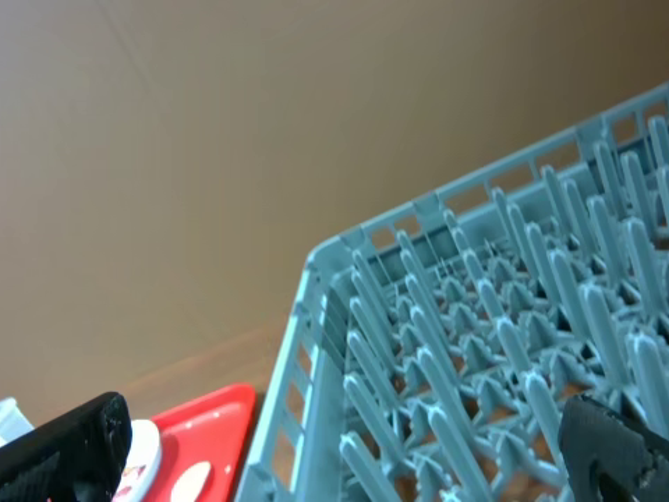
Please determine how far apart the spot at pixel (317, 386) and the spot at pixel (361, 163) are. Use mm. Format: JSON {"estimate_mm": 314}
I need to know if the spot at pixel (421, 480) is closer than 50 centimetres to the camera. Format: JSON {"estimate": true}
